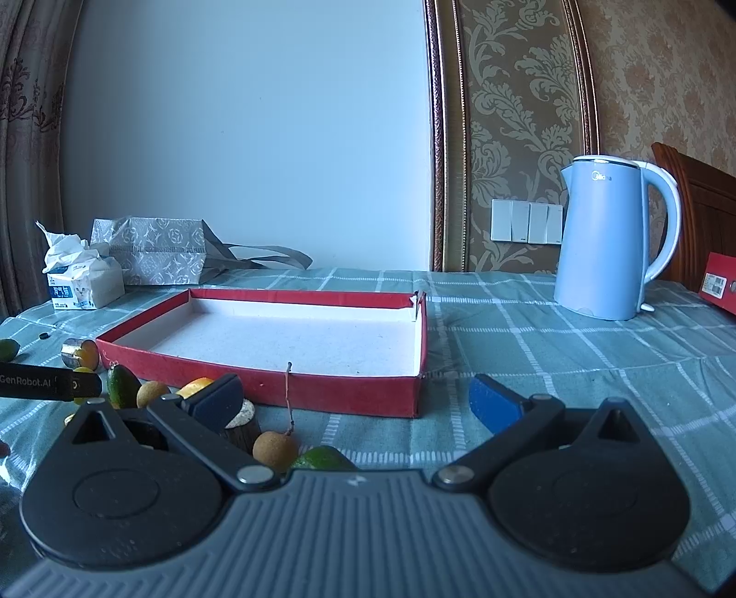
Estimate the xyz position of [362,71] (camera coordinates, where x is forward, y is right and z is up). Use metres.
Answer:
(0.704, 0.017, 0.534)

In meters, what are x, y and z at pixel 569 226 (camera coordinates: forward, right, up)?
(0.444, 0.327, 0.102)

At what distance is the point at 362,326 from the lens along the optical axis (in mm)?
391

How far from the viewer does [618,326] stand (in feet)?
1.21

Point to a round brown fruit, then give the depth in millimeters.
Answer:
(275, 449), 180 millimeters

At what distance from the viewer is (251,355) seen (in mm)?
329

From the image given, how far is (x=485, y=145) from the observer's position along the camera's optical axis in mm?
643

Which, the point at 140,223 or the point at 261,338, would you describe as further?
the point at 140,223

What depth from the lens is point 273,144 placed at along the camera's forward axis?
78.4 cm

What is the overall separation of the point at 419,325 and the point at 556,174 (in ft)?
1.85

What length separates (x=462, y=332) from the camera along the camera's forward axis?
1.242 ft

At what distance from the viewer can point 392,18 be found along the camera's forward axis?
0.65 m

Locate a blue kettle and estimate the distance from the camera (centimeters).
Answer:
(607, 239), 38.1 centimeters

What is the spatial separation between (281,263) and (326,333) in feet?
1.28

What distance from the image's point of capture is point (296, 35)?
2.266 feet

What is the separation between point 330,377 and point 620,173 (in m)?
0.46

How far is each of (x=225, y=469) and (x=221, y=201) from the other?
894mm

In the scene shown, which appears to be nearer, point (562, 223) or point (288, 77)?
point (562, 223)

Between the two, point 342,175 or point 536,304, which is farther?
point 342,175
